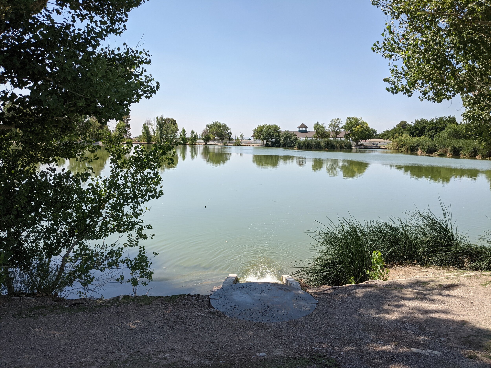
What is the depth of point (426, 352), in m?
3.140
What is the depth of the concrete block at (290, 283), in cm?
561.9
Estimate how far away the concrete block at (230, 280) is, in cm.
560.5
